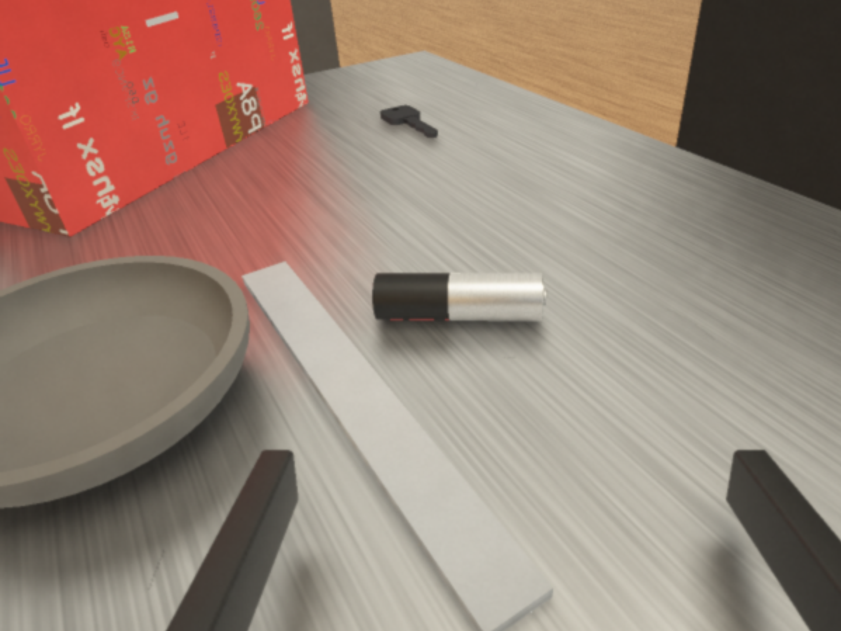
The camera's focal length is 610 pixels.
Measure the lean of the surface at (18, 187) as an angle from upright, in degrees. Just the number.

0

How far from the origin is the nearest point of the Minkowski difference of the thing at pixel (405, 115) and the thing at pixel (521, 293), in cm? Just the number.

14.0

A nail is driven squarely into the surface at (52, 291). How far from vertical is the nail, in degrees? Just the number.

78

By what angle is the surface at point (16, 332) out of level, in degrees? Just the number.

50

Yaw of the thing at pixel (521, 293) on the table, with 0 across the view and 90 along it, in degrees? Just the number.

6

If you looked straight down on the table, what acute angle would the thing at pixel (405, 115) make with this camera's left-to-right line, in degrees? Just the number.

61

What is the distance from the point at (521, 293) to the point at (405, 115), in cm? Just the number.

18.7

